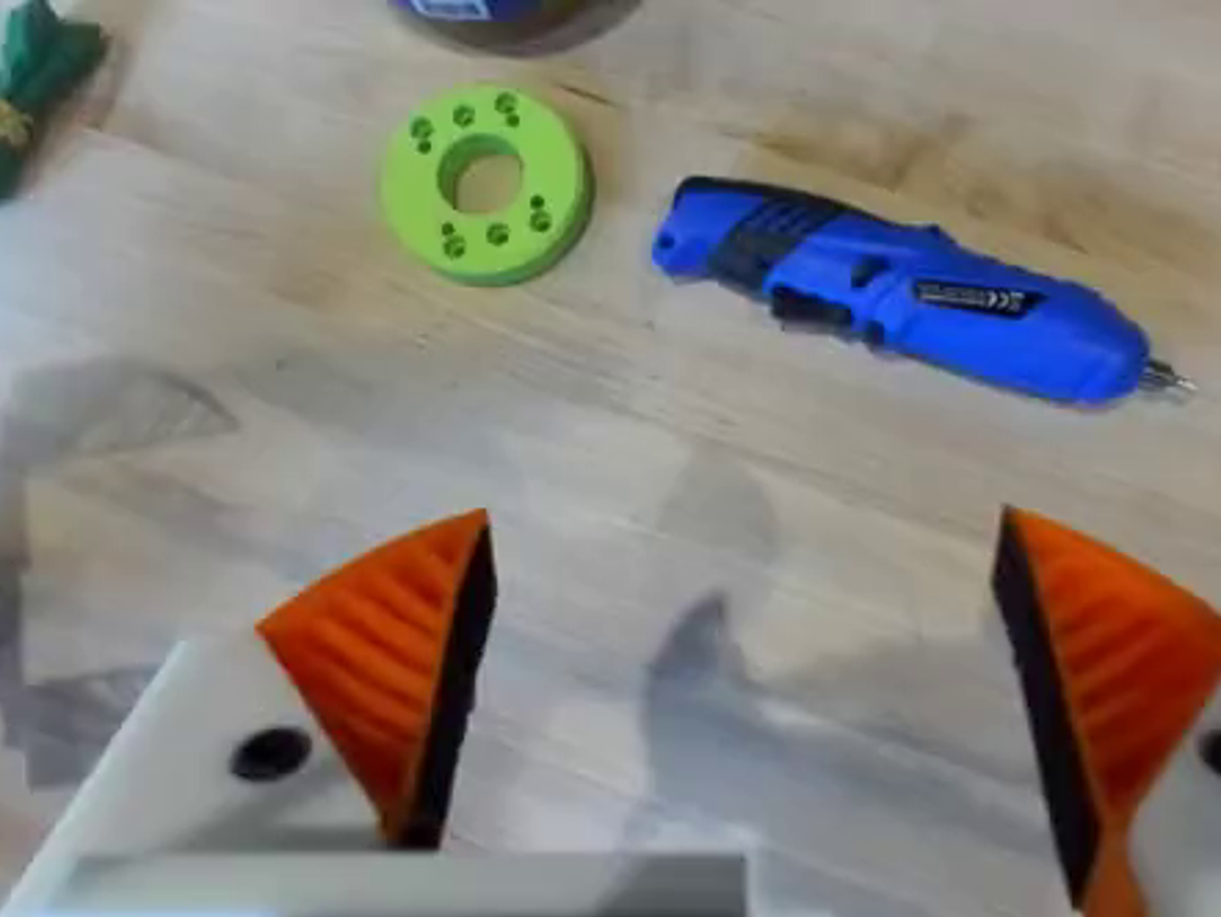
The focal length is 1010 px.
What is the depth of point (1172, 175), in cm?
44.5
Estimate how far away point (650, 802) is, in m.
0.41
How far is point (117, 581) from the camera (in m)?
0.44
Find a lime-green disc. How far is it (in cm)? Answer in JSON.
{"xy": [501, 247], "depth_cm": 43.3}
